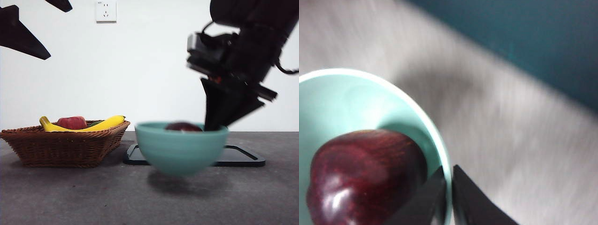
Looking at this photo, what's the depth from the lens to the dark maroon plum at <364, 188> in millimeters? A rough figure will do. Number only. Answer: 110
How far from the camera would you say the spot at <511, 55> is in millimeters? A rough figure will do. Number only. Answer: 174
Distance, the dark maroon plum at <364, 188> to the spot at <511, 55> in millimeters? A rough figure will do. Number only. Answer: 130
